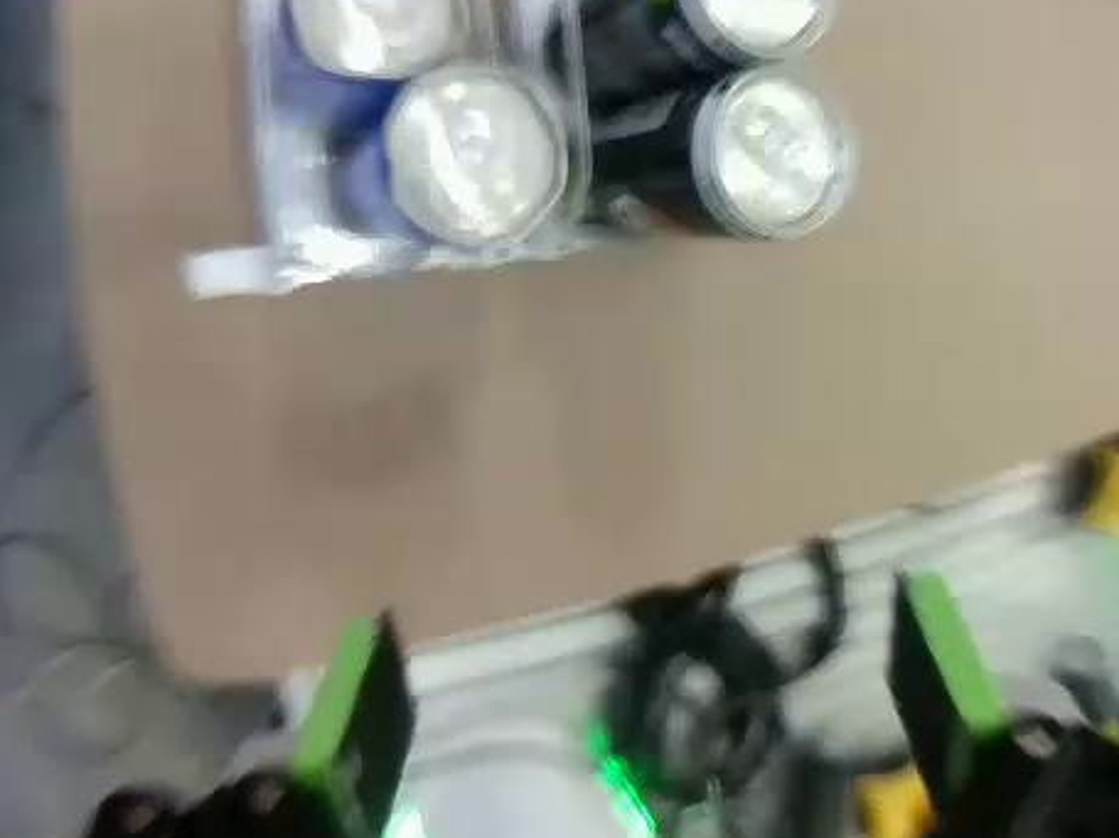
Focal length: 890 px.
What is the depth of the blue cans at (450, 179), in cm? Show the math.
True size ≈ 4.9 cm
Edges: (450, 65), (450, 244)
Apparent size = 244 − 65 = 179 px
Depth = focal length × true size / apparent size = 890 × 4.9 / 179 = 24.4 cm
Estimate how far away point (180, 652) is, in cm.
34.8
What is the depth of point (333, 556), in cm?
37.4
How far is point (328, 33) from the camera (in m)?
0.22
